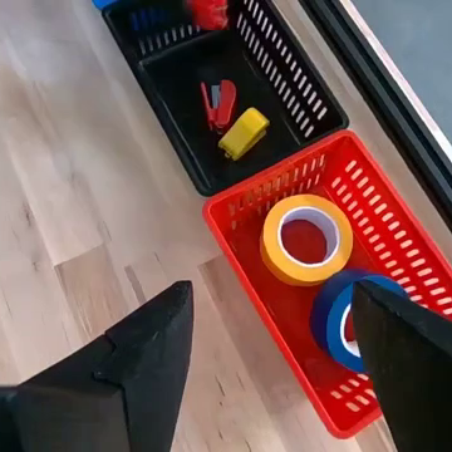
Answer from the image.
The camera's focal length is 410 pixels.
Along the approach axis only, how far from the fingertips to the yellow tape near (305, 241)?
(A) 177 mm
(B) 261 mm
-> A
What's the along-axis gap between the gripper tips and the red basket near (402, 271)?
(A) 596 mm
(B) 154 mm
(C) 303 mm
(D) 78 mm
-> B
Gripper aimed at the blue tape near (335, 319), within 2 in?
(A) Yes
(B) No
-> B
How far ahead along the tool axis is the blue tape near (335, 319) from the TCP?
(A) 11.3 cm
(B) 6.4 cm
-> A
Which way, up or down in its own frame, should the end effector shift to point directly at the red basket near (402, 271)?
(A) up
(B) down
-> B
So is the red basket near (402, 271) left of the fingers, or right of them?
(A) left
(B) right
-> B
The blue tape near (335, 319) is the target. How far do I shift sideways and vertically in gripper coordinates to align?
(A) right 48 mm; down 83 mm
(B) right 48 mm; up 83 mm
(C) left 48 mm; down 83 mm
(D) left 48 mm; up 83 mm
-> A
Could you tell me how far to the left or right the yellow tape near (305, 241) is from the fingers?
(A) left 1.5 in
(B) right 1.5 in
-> B
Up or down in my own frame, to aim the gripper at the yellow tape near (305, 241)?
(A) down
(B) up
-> A
